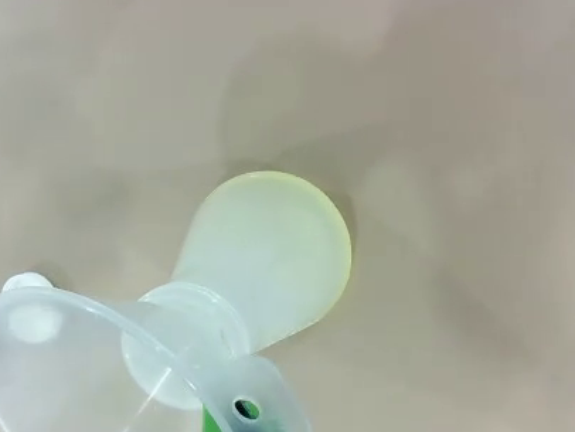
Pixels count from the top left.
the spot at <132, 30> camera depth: 35.0 cm
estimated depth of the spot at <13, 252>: 38.3 cm
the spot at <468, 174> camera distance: 31.1 cm
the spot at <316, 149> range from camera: 32.9 cm
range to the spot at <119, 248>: 36.1 cm
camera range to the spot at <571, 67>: 29.2 cm
